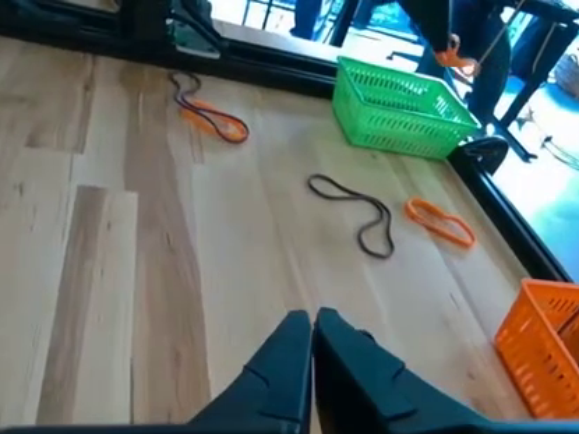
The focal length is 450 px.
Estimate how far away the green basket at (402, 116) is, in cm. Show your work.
True size: about 16.4 cm
Edge pixels: (333, 97), (476, 130)
Apparent size = sqrt((476 - 333)^2 + (130 - 97)^2) = 147 px
Distance = focal length * true size / apparent size = 450 * 16.4 / 147 = 50.2 cm
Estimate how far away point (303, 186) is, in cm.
42.5
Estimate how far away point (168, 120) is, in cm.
43.6
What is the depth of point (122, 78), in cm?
46.6
